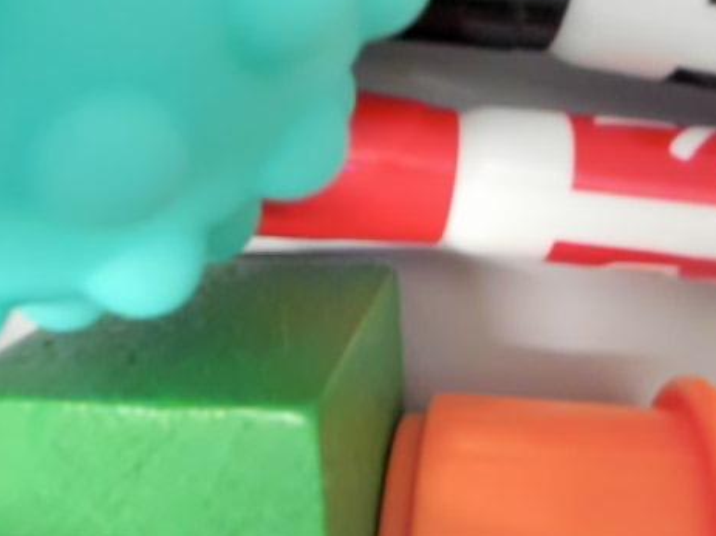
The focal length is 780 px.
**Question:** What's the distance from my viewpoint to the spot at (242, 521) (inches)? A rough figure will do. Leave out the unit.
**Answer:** 3

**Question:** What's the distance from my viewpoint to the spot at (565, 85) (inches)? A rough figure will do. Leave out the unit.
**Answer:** 4

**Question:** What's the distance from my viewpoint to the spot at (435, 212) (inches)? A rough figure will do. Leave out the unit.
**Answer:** 3

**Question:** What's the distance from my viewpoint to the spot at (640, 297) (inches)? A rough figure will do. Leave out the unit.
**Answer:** 4

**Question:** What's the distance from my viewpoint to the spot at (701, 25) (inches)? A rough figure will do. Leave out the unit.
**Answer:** 3

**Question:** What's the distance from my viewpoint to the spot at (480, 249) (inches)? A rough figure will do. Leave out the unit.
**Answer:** 3

